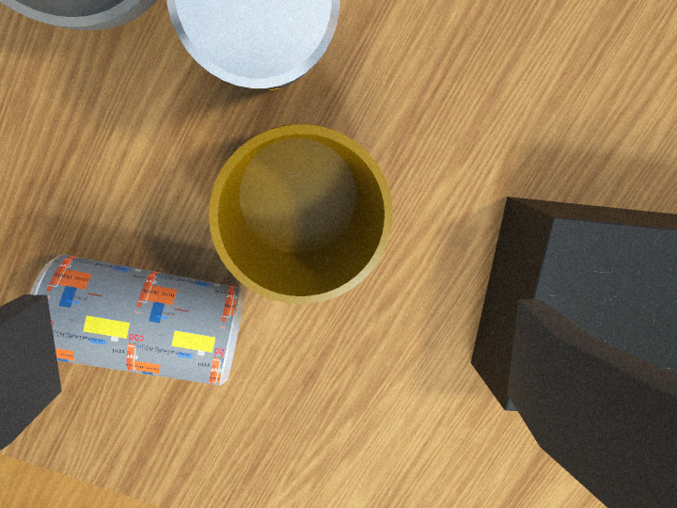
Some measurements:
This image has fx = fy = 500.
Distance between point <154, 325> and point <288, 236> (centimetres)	10.8
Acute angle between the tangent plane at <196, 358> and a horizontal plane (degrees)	5
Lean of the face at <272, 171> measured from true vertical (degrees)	90
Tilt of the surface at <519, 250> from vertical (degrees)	0
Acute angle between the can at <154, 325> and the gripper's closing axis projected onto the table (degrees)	13
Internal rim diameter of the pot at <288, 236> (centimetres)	9.5
